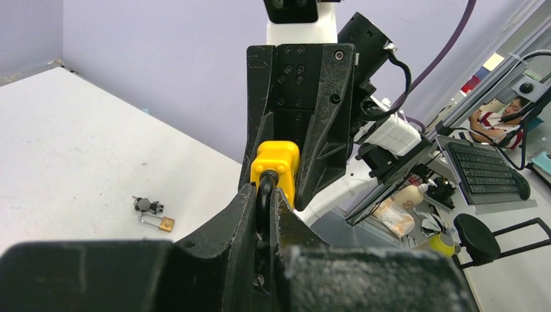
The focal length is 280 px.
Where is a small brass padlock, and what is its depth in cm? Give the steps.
Location: (165, 225)
Edge pixels: (138, 216), (173, 226)
Apparent size = √((173 − 138)² + (226 − 216)²) = 36 px
Physical size ≈ 7.7 cm
Depth = focal length × physical size ÷ apparent size = 280 × 7.7 ÷ 36 = 59.9 cm
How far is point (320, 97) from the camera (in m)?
0.196
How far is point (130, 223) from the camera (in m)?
0.582
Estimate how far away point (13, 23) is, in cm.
66.3
